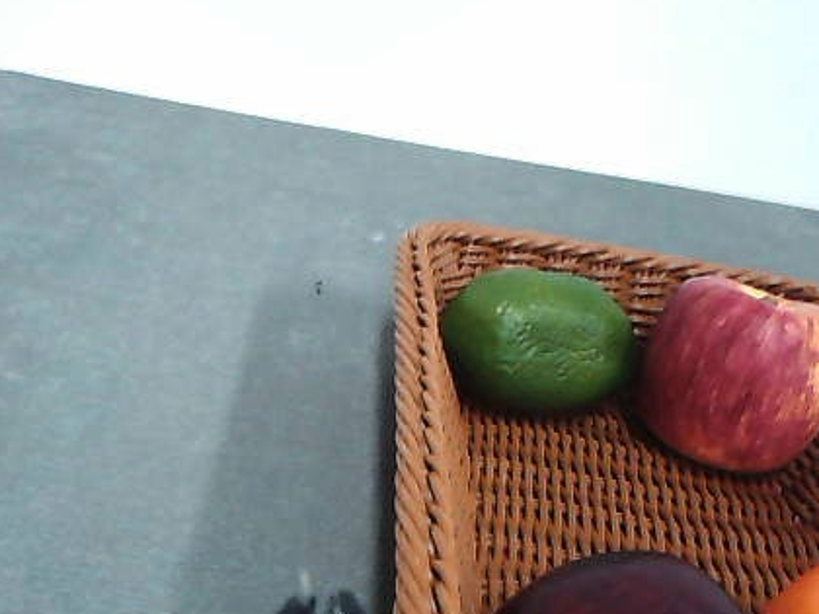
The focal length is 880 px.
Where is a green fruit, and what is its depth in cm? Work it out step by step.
Position in the image: (535, 340)
Edges: (537, 269), (537, 410)
Size in the image = 410 − 269 = 141 px
Physical size ≈ 5.6 cm
Distance from the camera = focal length × physical size / size in the image = 880 × 5.6 / 141 = 35.0 cm
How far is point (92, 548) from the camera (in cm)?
28.9
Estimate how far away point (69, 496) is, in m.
0.308
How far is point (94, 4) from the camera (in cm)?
68.4
